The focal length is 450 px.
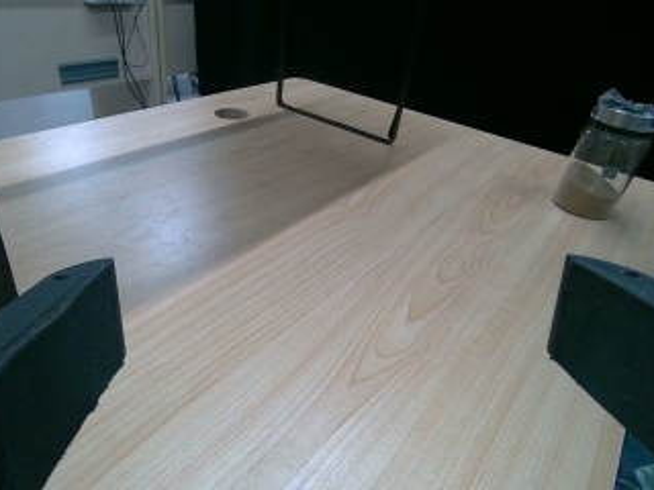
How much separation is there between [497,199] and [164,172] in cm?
42.0

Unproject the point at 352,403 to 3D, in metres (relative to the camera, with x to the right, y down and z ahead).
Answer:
(0.016, 0.102, 0.288)

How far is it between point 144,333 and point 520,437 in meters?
0.258

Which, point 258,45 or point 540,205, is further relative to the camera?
point 258,45

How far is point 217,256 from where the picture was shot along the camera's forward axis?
400 millimetres

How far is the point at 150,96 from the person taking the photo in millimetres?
1810

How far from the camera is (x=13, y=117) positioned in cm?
200.8

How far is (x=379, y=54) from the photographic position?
4.389ft

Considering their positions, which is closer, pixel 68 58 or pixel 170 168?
pixel 170 168

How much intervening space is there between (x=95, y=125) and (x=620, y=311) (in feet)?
2.322

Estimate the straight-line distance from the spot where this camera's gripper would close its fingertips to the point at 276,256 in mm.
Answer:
303

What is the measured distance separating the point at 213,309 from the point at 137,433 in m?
0.114

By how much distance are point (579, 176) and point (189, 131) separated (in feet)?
1.715

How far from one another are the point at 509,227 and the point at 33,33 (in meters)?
1.602

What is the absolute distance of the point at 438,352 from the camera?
13.35 inches

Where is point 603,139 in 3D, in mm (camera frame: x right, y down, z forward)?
(306, -117, 520)

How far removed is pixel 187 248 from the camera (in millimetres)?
406

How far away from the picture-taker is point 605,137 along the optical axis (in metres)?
0.518

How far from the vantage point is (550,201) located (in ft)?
1.975

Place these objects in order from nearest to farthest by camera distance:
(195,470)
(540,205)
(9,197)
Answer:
(195,470) → (9,197) → (540,205)

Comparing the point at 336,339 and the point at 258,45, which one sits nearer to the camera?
the point at 336,339

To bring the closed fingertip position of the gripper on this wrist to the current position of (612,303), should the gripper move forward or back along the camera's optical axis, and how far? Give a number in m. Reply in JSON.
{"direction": "back", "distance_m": 0.033}

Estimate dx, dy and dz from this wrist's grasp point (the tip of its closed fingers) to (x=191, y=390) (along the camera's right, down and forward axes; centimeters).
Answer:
(-8.6, 8.5, 16.2)

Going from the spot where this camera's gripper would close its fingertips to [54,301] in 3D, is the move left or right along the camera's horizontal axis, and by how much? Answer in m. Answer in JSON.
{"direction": "left", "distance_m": 0.044}

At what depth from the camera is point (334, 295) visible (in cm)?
37.9

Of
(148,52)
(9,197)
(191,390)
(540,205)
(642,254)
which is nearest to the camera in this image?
(191,390)

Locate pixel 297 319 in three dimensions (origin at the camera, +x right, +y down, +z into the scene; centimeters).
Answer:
(-2.4, 5.8, 34.6)
